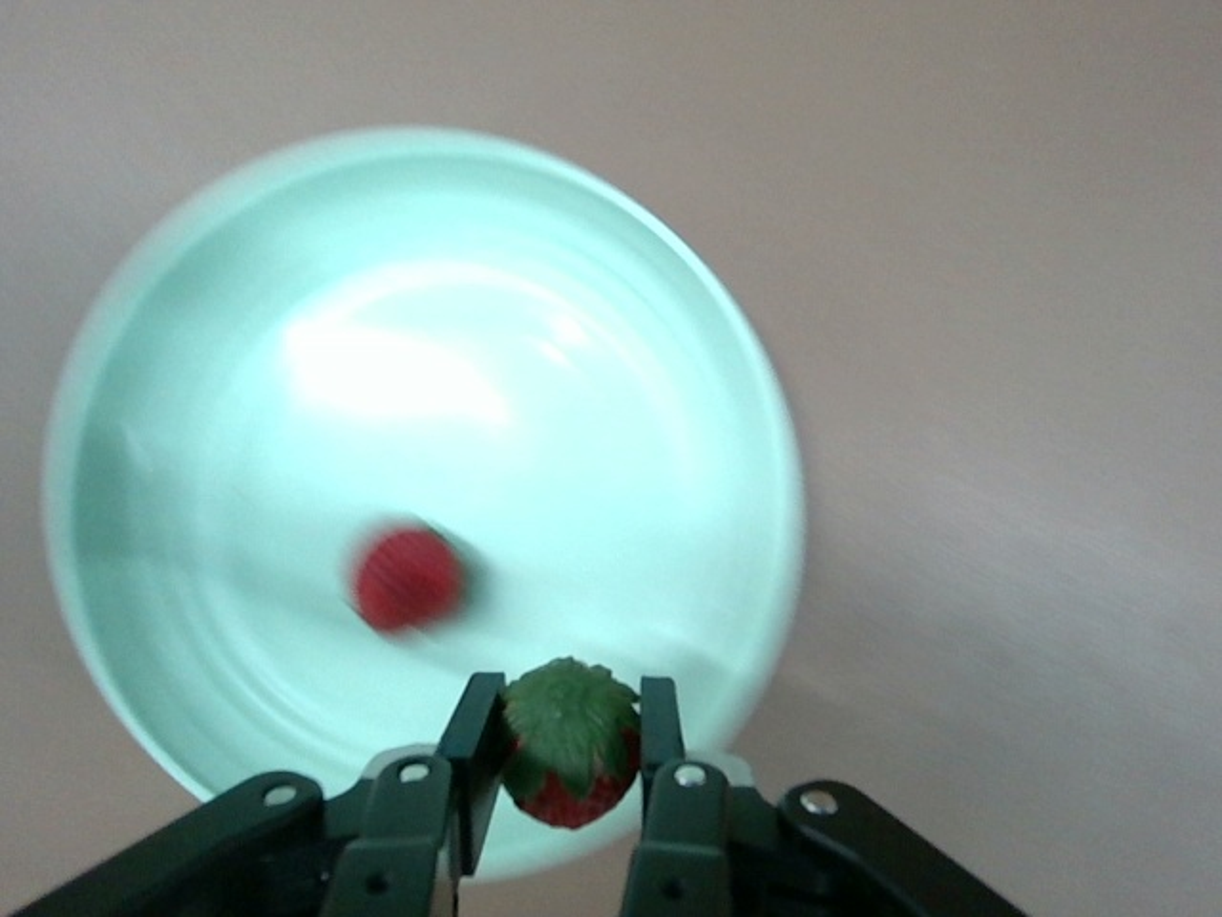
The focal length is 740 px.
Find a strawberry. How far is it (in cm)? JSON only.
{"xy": [569, 751], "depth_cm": 13.5}
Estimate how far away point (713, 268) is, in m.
0.223
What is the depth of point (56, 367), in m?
0.223
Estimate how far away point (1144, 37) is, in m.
0.223
